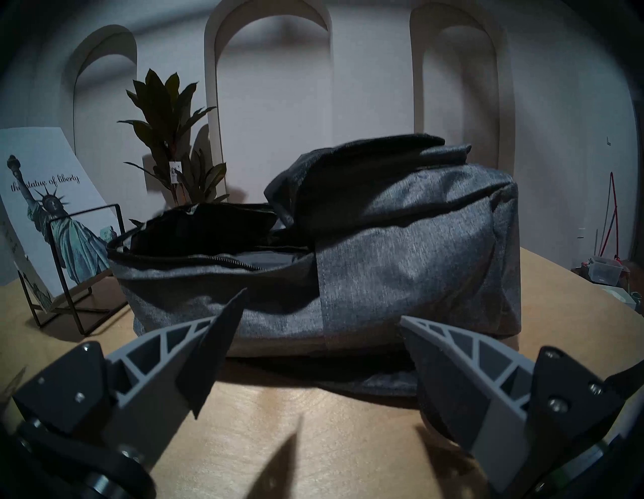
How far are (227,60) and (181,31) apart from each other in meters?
0.356

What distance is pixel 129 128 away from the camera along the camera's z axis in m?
1.561

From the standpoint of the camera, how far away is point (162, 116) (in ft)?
3.865

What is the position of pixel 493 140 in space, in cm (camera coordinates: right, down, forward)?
(133.2, -82.8, 167.4)

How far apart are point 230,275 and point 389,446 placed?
0.152m

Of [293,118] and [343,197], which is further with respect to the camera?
[293,118]

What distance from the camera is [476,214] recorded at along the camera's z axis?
17.3cm

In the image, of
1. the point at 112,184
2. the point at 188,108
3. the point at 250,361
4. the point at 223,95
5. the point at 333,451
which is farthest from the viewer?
the point at 112,184

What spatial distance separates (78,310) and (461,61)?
2356 mm

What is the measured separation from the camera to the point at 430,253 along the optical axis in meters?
0.168

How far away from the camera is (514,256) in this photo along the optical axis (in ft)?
0.587

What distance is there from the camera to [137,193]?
1.701m

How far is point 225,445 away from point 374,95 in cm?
172.0

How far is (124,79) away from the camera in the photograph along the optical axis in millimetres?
1450

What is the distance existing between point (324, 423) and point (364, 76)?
172.6 centimetres

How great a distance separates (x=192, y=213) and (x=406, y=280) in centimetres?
32.4

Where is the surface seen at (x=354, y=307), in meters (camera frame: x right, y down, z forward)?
(0.024, 0.039, 0.163)

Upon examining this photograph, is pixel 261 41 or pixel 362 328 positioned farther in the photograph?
pixel 261 41

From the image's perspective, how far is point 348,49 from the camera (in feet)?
4.392

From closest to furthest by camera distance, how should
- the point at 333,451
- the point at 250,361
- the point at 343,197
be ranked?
1. the point at 333,451
2. the point at 343,197
3. the point at 250,361

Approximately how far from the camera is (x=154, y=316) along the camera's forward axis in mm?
180

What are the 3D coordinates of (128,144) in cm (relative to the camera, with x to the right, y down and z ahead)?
(-140.9, -77.6, 159.4)
